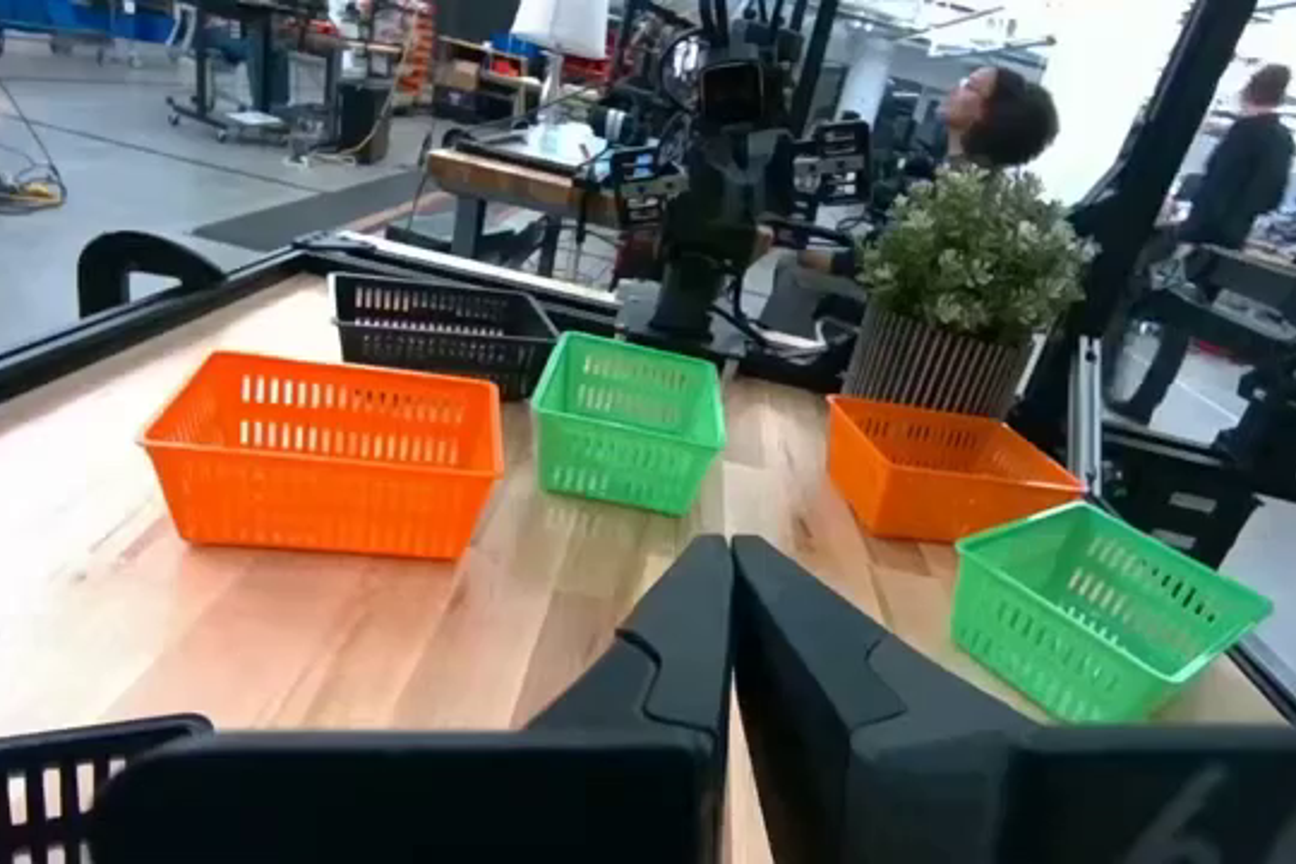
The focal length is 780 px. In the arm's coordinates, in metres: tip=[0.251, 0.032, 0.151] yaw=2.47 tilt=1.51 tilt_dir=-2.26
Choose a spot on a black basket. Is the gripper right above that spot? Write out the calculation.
Black basket: pixel (3, 790)
Going straight down, the gripper lands: below the image
Offset right in the image ≈ -0.158 m
Offset up in the image ≈ 0.056 m
Image right, in the arm's axes = (cos(yaw), sin(yaw)) = (cos(2.47), sin(2.47)) = (-0.783, 0.622)
Image up, in the arm's axes = (-sin(yaw), cos(yaw)) = (-0.622, -0.783)
Move = offset right × image right + offset up × image up = -0.158 × (-0.783, 0.622) + 0.056 × (-0.622, -0.783) = (0.089, -0.142) m
Target = tip + move = (0.251, 0.032) + (0.089, -0.142) = (0.340, -0.110) m
Length of the move = √(0.089² + (-0.142)²) = 0.168 m
Lined up (within 0.02 m)? 0.168 ≥ 0.02, so no
